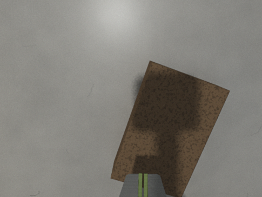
From the camera's point of view, is the spot at pixel [15, 60] more than 3.3 inches away? Yes
How far is the box at [168, 127] from where the picture was taken? [inches] 5.7 inches
Is the spot at pixel [191, 95] nearer to the camera than the spot at pixel [90, 137], or the other way round? The spot at pixel [191, 95]
